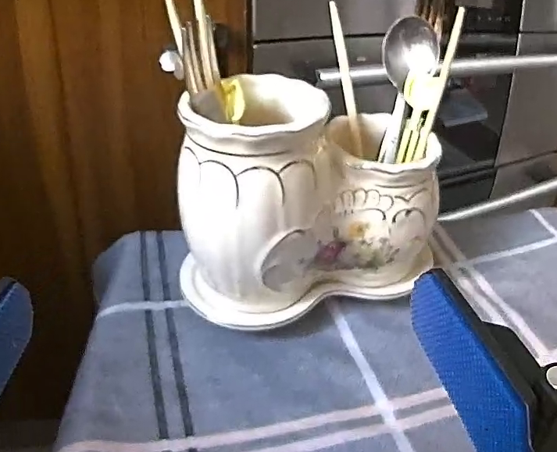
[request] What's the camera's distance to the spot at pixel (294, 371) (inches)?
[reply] Roughly 11.7 inches from the viewpoint.
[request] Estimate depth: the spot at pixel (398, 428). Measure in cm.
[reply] It's about 26.2 centimetres away.
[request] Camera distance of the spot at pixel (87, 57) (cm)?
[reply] That's 38.7 centimetres.
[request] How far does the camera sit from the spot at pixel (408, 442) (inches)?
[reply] The camera is 10.0 inches from the spot at pixel (408, 442).
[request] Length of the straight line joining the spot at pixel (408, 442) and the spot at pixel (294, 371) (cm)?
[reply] My estimate is 8.5 centimetres.
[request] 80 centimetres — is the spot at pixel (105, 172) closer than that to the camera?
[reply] Yep.
